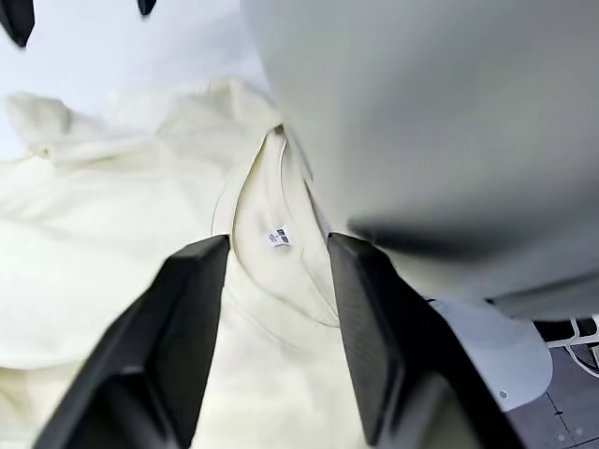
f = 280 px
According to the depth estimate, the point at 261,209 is 21 cm from the camera.
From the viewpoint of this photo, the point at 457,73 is 7 cm away.
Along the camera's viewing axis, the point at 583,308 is 7 cm out.
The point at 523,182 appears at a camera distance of 6 cm.
